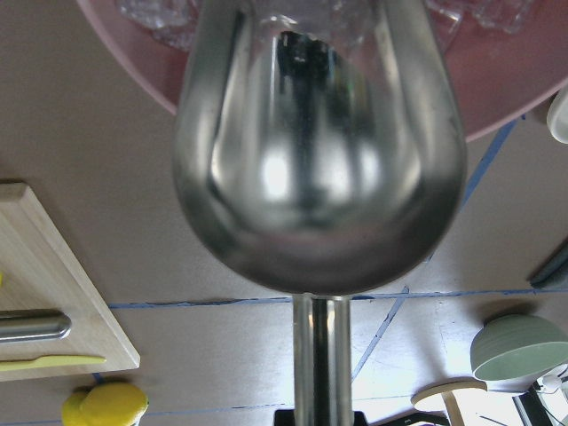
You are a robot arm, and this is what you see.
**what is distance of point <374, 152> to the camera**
Its depth is about 0.107m.

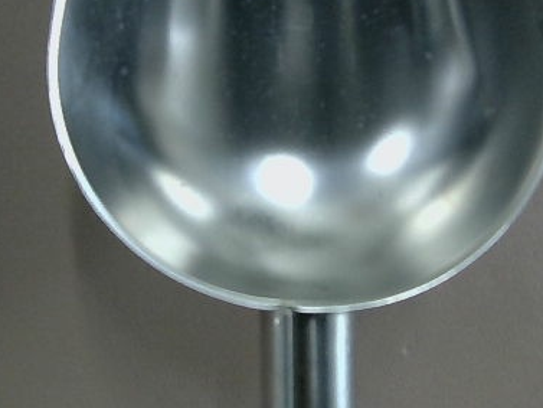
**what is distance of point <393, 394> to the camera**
Its depth is about 0.198m.

